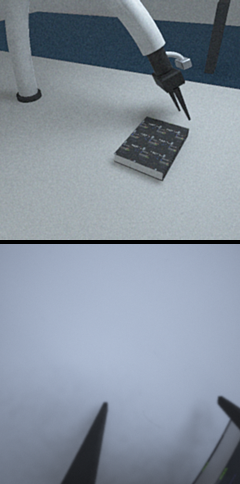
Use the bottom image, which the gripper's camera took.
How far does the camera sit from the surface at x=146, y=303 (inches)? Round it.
It's about 7 inches away.
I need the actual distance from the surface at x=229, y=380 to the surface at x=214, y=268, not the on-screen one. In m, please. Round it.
Estimated: 0.13 meters.
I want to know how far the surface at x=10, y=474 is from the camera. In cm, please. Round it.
I'd estimate 13 centimeters.
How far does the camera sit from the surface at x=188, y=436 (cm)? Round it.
16 centimeters or so.
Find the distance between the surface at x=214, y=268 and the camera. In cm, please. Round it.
Looks like 20 centimeters.
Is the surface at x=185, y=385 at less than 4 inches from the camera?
no
